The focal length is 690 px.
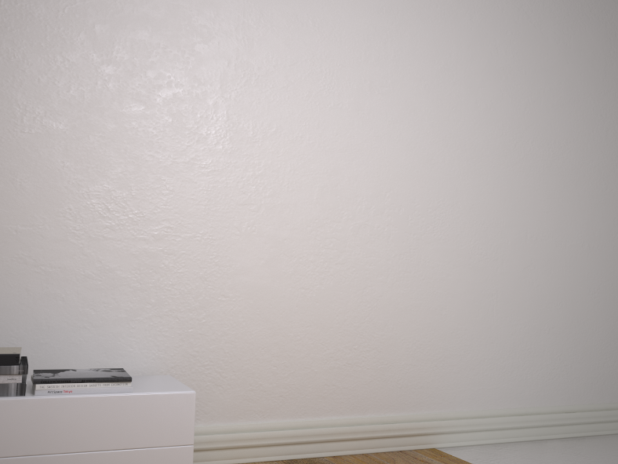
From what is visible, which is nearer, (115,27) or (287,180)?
(115,27)

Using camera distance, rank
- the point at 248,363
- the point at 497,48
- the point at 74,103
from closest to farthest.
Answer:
the point at 74,103, the point at 248,363, the point at 497,48

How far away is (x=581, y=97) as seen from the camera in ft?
13.7

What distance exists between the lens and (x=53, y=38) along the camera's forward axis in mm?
2996

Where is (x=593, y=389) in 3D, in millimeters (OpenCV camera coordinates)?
(1676, 924, 4102)

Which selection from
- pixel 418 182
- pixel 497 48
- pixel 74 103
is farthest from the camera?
pixel 497 48

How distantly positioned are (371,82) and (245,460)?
1.98 meters

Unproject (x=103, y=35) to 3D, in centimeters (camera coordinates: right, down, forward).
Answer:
(-91, -87, 308)

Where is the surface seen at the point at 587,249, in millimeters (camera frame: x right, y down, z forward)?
(1655, 103, 4141)

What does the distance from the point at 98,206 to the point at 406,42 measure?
1.83 m

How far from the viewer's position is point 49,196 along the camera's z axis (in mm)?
2957

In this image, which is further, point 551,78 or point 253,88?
point 551,78

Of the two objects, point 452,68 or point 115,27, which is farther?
point 452,68

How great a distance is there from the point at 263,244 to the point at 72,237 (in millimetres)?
869

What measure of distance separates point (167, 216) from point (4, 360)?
1.00 meters

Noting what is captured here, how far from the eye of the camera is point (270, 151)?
337 centimetres

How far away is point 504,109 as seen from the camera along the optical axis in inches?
156

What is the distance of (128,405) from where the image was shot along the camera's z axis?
8.31ft

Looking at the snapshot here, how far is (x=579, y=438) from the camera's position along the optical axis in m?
4.04

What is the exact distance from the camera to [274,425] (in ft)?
10.8

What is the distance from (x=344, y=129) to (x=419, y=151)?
456mm

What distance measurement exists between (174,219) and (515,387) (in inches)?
83.3

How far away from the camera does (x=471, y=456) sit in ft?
11.6
